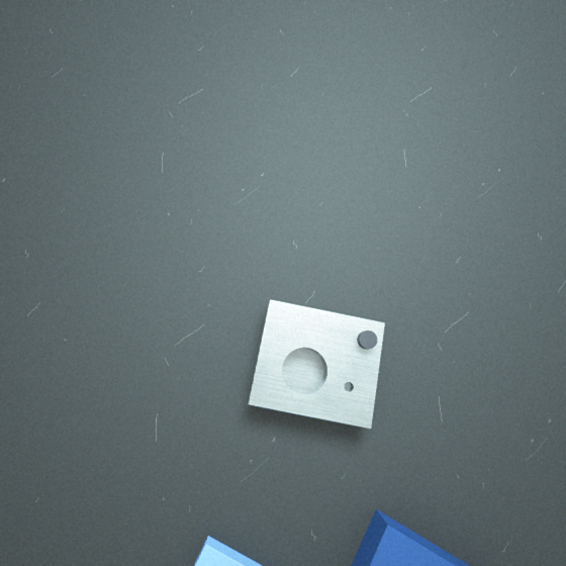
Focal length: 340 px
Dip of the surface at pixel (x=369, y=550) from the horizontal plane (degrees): 90
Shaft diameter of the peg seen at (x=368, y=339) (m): 0.02
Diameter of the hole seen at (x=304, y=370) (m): 0.05
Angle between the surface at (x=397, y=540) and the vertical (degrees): 89
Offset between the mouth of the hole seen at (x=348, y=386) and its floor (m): 0.01
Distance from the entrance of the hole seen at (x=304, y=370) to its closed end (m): 0.02
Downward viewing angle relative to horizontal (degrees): 77
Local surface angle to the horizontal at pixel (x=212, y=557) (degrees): 0
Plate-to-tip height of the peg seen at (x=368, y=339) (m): 0.01
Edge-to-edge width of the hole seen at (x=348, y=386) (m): 0.01
